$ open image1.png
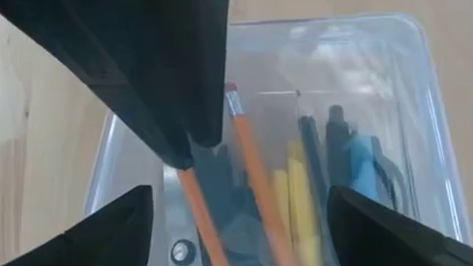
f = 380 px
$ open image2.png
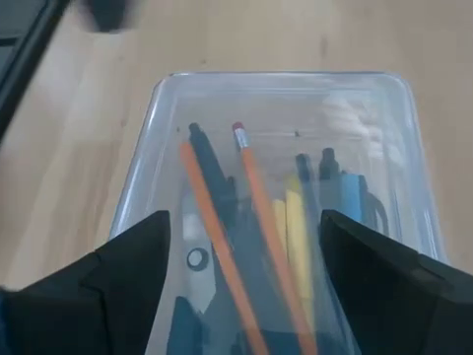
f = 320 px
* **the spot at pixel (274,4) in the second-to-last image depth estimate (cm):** 21.6
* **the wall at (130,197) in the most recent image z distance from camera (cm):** 15.9
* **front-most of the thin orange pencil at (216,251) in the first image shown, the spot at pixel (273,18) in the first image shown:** thin orange pencil at (216,251) in the first image shown
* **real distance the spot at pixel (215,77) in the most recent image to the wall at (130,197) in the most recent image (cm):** 8.4
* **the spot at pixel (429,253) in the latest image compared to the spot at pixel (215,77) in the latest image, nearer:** spot at pixel (429,253) in the latest image
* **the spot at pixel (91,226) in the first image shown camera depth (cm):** 7.5
